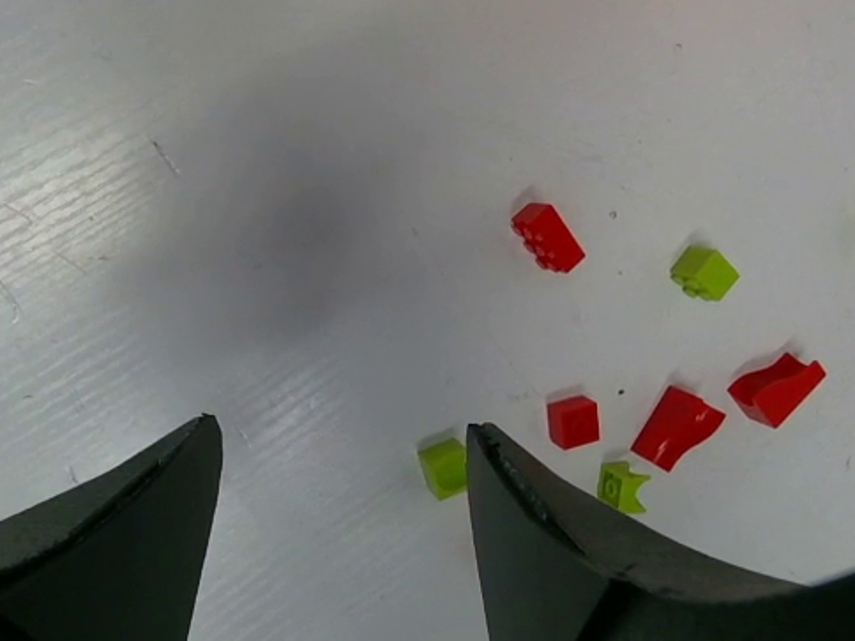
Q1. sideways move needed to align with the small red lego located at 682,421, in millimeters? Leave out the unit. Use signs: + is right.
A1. 130

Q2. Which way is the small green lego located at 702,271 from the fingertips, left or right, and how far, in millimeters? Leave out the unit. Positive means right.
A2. 130

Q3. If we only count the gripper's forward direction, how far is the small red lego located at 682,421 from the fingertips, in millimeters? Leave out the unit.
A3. 73

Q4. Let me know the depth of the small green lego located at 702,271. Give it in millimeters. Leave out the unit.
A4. 259

